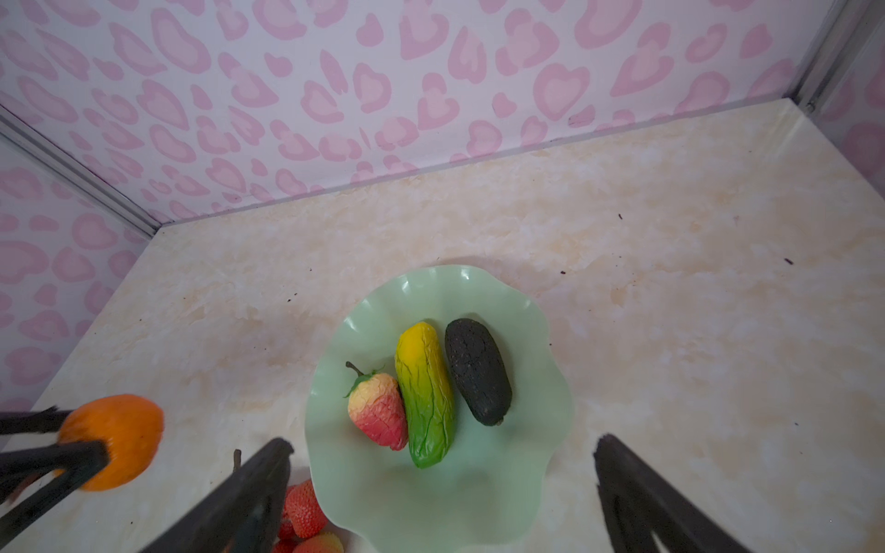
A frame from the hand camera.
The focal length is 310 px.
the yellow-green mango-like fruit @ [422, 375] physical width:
0.044 metres.
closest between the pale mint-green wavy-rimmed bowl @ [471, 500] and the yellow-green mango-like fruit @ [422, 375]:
The pale mint-green wavy-rimmed bowl.
